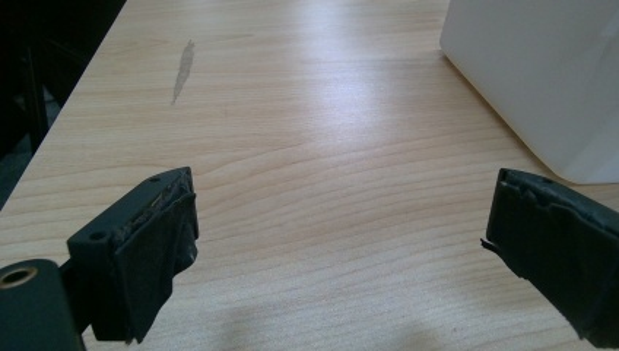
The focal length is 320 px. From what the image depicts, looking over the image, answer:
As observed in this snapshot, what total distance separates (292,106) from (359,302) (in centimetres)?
13.2

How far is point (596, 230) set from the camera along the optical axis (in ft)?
0.21

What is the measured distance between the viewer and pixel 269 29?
0.29m

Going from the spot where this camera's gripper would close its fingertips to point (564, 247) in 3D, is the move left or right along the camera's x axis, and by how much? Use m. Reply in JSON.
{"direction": "right", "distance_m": 0.047}

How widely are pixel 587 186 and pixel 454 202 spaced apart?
7.3cm

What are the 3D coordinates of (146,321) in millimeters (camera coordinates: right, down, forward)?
(-36, 32, 69)

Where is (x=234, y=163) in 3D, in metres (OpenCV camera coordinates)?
(-0.041, -0.007, 0.175)

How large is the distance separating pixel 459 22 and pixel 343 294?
0.21 meters

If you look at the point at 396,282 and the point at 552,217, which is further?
the point at 396,282

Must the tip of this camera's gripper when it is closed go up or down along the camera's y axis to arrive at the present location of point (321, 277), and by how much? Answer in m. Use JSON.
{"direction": "down", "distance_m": 0.034}

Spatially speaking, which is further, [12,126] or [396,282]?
[12,126]

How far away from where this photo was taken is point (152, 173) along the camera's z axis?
0.17 meters

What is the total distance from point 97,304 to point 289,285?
0.250 feet

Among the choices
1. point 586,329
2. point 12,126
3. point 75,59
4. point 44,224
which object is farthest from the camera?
point 75,59

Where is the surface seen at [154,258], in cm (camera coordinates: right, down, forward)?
(-3.5, 1.8, 7.1)

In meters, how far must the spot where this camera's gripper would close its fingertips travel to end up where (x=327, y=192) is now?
0.05

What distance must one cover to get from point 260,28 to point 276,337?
26.3 cm

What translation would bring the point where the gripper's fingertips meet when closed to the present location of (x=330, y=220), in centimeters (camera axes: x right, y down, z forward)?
(0.0, 1.3, 3.6)

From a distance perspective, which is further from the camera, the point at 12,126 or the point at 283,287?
the point at 12,126

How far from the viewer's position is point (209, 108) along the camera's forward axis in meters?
0.21

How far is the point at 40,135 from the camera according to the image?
3.357 feet

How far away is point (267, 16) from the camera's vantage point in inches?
12.14

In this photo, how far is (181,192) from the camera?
83 mm

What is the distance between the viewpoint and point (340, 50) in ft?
0.86

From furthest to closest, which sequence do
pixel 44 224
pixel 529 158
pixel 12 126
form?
pixel 12 126
pixel 529 158
pixel 44 224

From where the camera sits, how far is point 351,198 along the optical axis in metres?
0.16

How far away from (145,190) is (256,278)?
0.07 m
